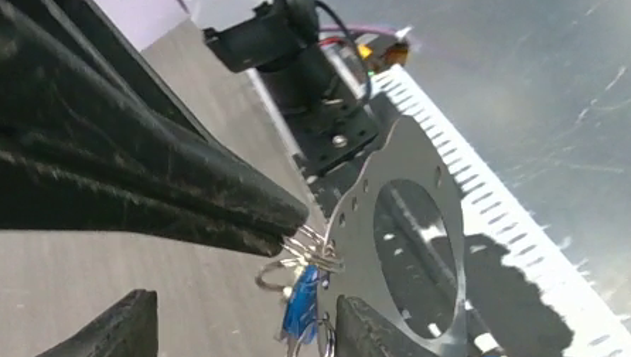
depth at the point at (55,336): 0.57 meters
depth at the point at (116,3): 0.78 meters
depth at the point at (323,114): 0.58 meters
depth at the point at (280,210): 0.13 meters
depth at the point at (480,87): 0.54 meters
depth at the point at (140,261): 0.58 meters
